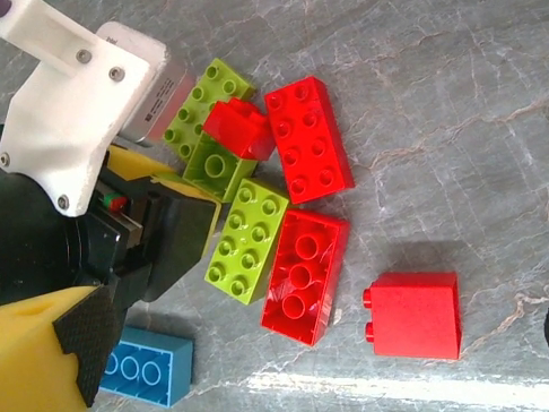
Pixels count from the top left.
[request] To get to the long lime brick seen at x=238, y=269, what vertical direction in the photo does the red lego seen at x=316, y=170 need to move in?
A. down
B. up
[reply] A
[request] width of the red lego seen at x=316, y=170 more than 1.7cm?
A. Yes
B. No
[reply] A
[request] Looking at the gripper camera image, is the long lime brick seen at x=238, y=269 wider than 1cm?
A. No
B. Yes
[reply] B
